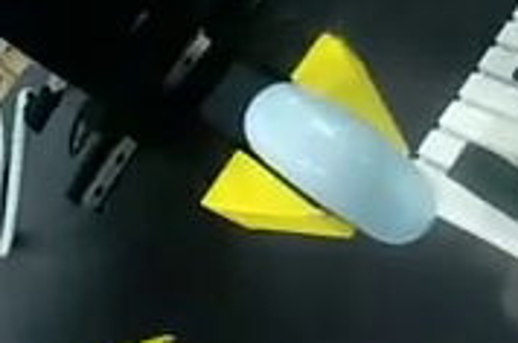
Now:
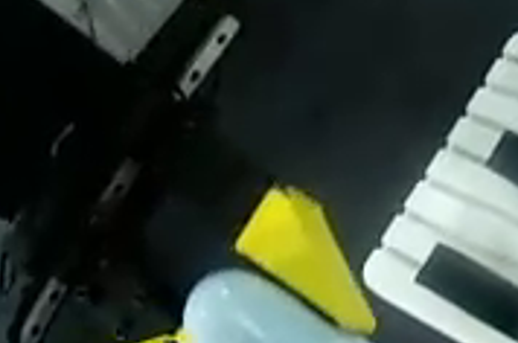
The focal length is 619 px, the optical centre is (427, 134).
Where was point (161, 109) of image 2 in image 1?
out of view
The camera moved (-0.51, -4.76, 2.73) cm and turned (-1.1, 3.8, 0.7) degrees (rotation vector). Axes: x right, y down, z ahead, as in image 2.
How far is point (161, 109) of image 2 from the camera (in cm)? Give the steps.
In image 1: out of view, so can't triangulate
Depth by eye ≈ 17.6 cm
